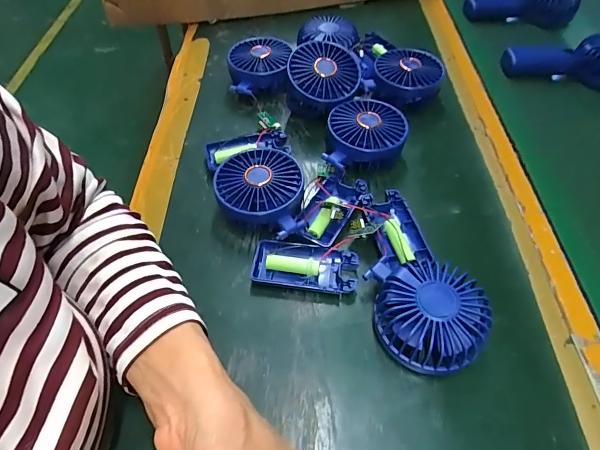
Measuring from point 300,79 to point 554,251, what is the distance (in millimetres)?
327

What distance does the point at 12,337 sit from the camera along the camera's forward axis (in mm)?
185

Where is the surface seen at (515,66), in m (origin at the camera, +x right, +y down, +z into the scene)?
(0.312, -0.228, 0.561)

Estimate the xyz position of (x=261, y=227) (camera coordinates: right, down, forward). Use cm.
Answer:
(-3.8, 0.3, 38.2)

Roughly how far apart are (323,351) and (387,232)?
132mm

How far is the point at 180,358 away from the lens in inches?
8.92

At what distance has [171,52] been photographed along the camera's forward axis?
1687 millimetres

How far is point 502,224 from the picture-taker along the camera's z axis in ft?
1.278

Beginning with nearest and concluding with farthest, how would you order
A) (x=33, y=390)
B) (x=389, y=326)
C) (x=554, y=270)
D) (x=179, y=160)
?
1. (x=33, y=390)
2. (x=389, y=326)
3. (x=554, y=270)
4. (x=179, y=160)

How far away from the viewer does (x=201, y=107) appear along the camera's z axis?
0.516 metres

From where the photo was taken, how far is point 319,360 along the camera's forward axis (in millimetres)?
312

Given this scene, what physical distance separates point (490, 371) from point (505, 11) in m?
0.639

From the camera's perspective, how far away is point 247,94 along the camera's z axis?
49.3 centimetres

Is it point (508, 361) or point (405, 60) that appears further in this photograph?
point (405, 60)

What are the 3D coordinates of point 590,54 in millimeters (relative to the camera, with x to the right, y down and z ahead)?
(412, -241, 552)

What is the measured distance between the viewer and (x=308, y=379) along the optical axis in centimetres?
30.3

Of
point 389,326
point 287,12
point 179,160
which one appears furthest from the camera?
point 287,12

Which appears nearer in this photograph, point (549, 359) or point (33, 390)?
point (33, 390)

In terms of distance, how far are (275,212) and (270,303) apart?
83 mm

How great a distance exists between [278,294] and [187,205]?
14.1 centimetres

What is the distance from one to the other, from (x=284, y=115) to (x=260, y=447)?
1.279 ft

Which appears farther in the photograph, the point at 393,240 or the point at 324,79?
the point at 324,79

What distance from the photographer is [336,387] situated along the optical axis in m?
0.301
